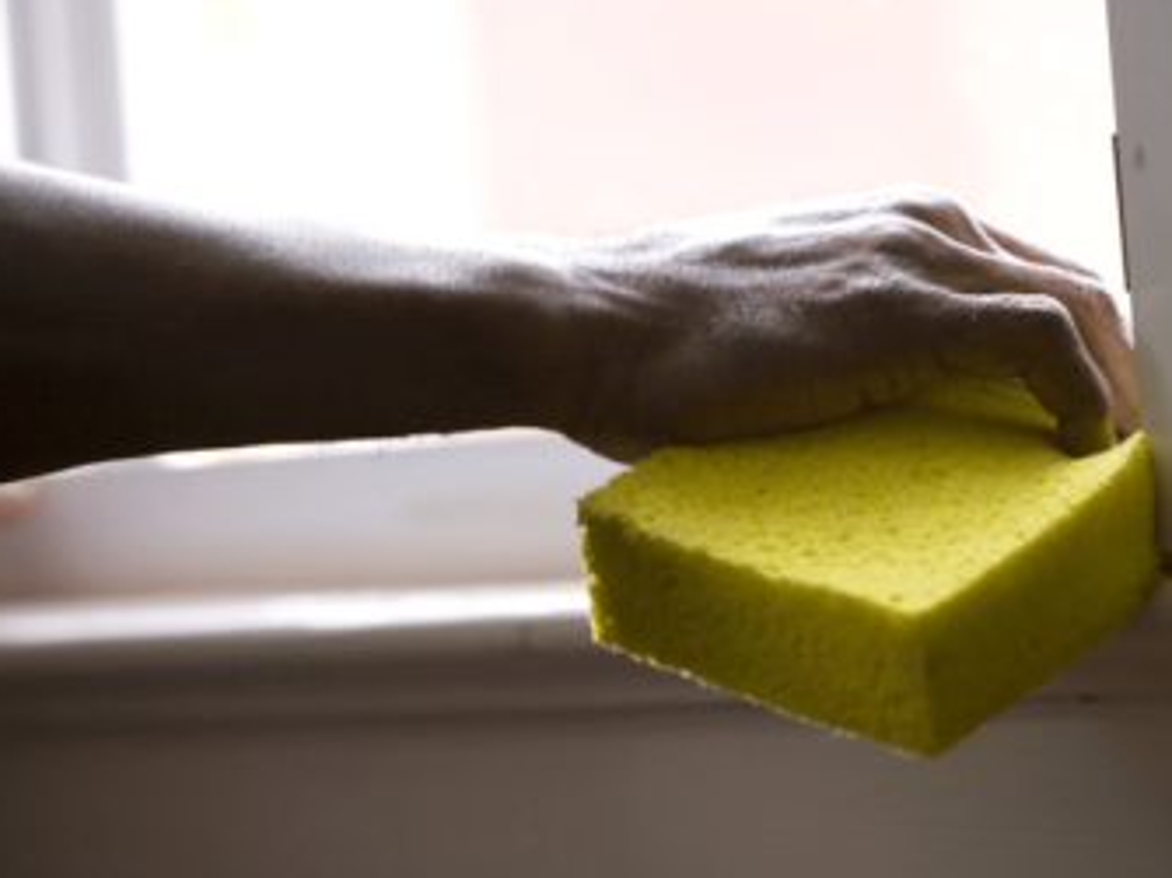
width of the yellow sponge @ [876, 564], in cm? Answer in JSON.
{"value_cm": 10.2}
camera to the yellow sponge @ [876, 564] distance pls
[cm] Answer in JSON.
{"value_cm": 58.4}
